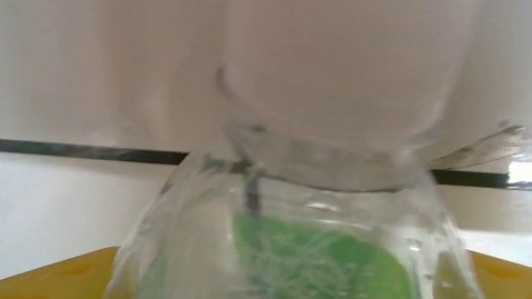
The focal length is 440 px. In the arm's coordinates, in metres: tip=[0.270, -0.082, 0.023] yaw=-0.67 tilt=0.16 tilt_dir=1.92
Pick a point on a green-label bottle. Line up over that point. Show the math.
Green-label bottle: at (299, 285)
Spot straight below the gripper: (286, 269)
Error right in the image ≈ 0.004 m
Error up in the image ≈ 0.007 m (measured in the arm's xy plane; from this camera angle, the point appears below the landing spot)
Image right, in the arm's axes = (cos(yaw), sin(yaw)) = (cos(-0.67), sin(-0.67)) = (0.784, -0.621)
Image up, in the arm's axes = (-sin(yaw), cos(yaw)) = (0.621, 0.784)
Move = error right · image right + error up · image up = 0.004 · (0.784, -0.621) + 0.007 · (0.621, 0.784) = (0.007, 0.003) m
New position = tip + move = (0.270, -0.082) + (0.007, 0.003) = (0.277, -0.079) m
Length of the move = √(0.007² + 0.003²) = 0.008 m
Lined up already (within 0.02 m)? 0.008 < 0.02, so yes
